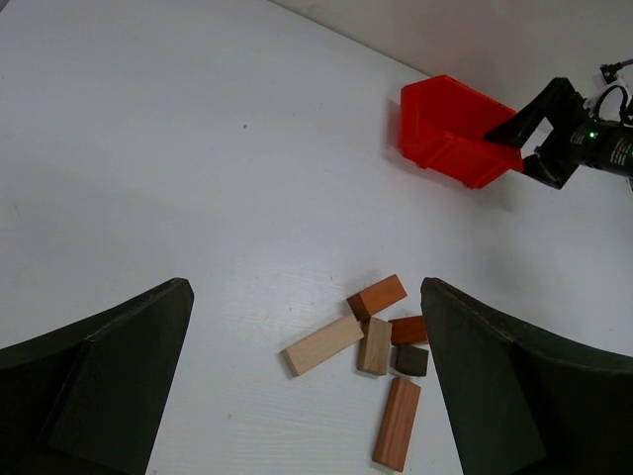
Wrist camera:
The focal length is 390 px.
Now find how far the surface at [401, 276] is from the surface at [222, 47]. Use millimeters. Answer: 387 millimeters
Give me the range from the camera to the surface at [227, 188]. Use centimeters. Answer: 44.4 centimeters
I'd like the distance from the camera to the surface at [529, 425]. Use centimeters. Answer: 7.4 centimeters
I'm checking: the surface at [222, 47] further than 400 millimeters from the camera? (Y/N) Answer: Y
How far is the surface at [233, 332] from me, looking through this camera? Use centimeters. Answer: 38.7 centimeters
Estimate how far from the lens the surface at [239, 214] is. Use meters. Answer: 0.438 meters
